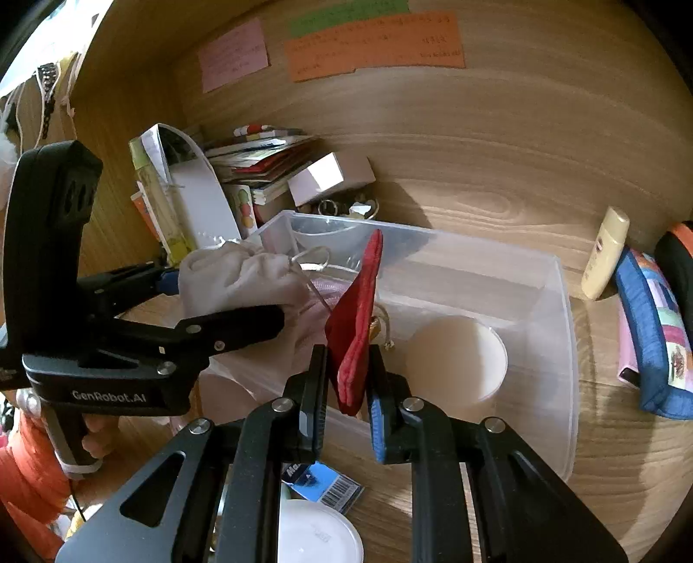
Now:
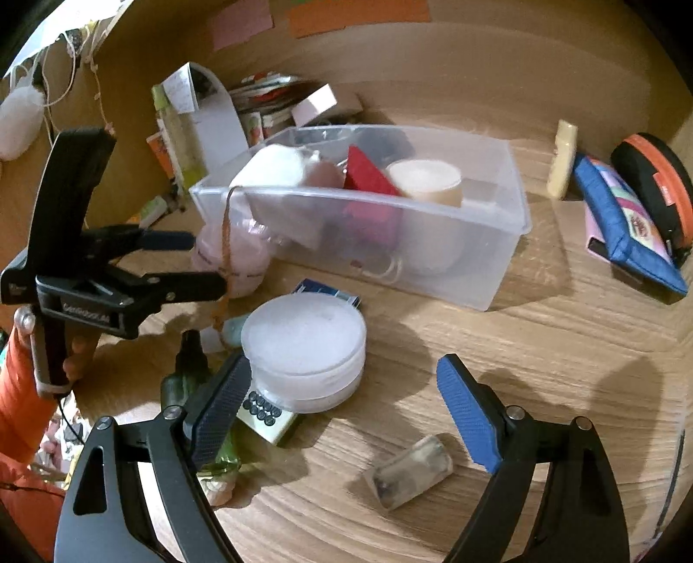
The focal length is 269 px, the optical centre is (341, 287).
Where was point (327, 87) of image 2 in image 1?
[332, 157]
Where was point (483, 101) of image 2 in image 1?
[522, 176]
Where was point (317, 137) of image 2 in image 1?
[319, 226]
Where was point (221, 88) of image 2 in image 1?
[200, 154]
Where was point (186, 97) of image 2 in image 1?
[160, 165]
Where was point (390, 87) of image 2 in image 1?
[410, 152]
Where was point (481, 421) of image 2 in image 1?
on the gripper
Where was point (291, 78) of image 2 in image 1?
[288, 138]
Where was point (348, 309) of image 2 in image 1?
[348, 530]
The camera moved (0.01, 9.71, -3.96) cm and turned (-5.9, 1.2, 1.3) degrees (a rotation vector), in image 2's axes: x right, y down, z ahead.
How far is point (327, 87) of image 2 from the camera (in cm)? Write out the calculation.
In image 1: (332, 157)
Lens distortion: too large to triangulate
Estimated depth ≈ 26.6 cm
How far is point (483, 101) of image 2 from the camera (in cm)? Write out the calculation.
In image 1: (522, 176)
Lens distortion: too large to triangulate
Estimated depth ≈ 24.5 cm
